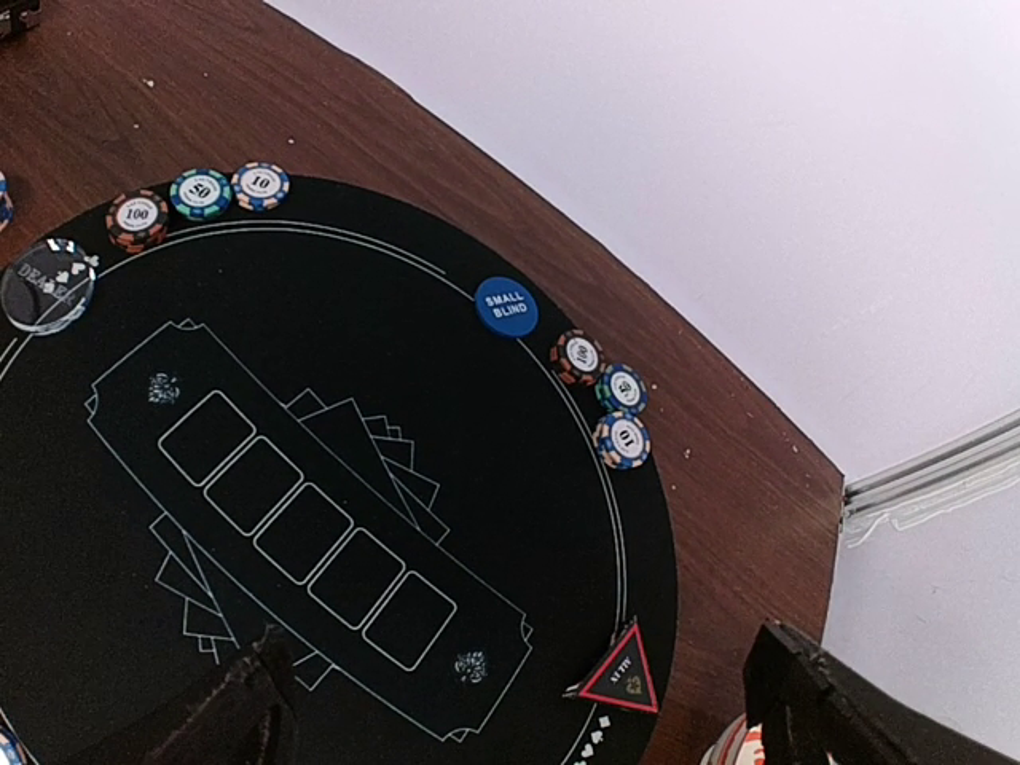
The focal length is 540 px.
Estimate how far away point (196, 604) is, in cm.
21.0
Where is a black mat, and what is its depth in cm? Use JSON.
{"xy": [526, 526], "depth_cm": 31.3}
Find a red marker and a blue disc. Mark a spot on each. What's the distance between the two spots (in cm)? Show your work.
Red marker: pixel (622, 678), depth ≈ 28.5 cm
Blue disc: pixel (504, 305), depth ≈ 37.6 cm
Gap across the image ≈ 24.0 cm
Depth gap = 37.6 - 28.5 = 9.1 cm
Total distance = √(gap across the image² + depth gap²) = √(24.0² + 9.1²) = 25.7 cm
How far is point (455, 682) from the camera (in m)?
0.252
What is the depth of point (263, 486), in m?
0.251
